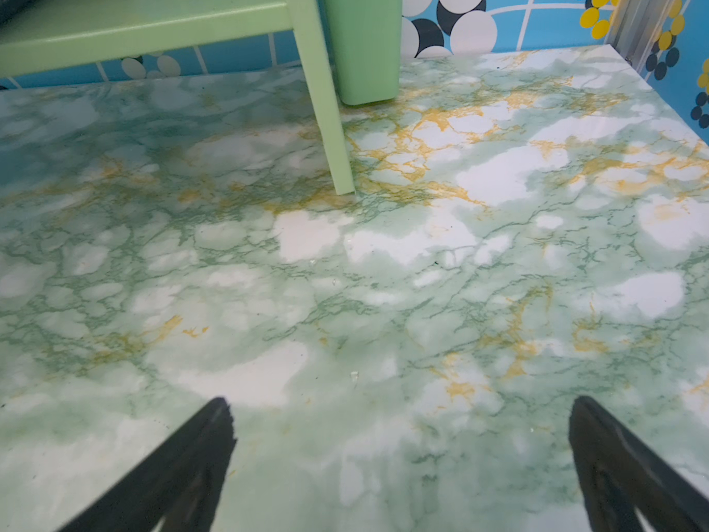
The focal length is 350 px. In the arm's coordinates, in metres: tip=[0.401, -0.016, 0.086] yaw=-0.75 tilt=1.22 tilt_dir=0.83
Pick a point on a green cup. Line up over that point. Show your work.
Green cup: at (361, 21)
Spot straight below the gripper: (396, 472)
Offset right in the picture ≈ -0.026 m
Offset up in the picture ≈ 0.267 m
Picture right, in the arm's axes = (cos(yaw), sin(yaw)) = (cos(-0.75), sin(-0.75)) = (0.732, -0.682)
Picture up, in the arm's axes = (-sin(yaw), cos(yaw)) = (0.682, 0.732)
Move = offset right × picture right + offset up × picture up = -0.026 × (0.732, -0.682) + 0.267 × (0.682, 0.732) = (0.163, 0.213) m
Target = tip + move = (0.401, -0.016) + (0.163, 0.213) = (0.564, 0.197) m
Distance to move = √(0.163² + 0.213²) = 0.268 m
Lined up before moving (within 0.02 m)? 0.268 ≥ 0.02, so no
